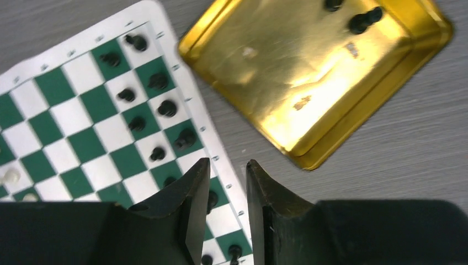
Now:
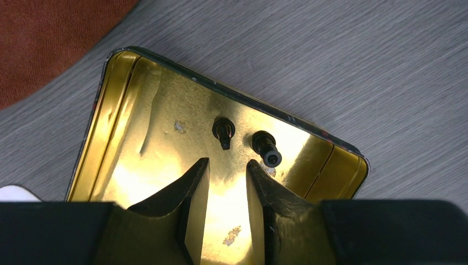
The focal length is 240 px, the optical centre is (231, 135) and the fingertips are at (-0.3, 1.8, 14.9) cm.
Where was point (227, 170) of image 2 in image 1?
[321, 41]
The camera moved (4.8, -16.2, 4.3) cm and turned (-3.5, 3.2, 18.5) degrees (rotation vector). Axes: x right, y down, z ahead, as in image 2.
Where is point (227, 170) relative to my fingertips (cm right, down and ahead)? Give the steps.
Match in image 1: (321, 41)
Lens distortion: small
Corrected for the turn = (321, 41) rotated by (3.5, -3.2, -18.5) degrees = (272, 3)
Shift in y = 3 - 170 = -167 px
Pixels from centre = 3 - 135 = -132 px
Depth = (focal length * move down - pixels from centre * move ahead) / shift = (240 * (-16.2) - (-132) * 4.3) / (-167) = (-3888 - (-567.6)) / (-167) = -3320.4 / (-167) = 19.9 cm
Right of the camera = (x - centre x) * depth / focal length = (227 - 231) * 19.9 / 240 = -0.3 cm
Down from the camera = (y - centre y) * depth / focal length = (170 - 135) * 19.9 / 240 = 2.9 cm
From the fingertips = (right, down, depth) - fingertips = (-0.3, 2.9, 19.9) - (-0.3, 1.8, 14.9) = (0.0, 1.1, 5.0) cm
Between the fingers? no
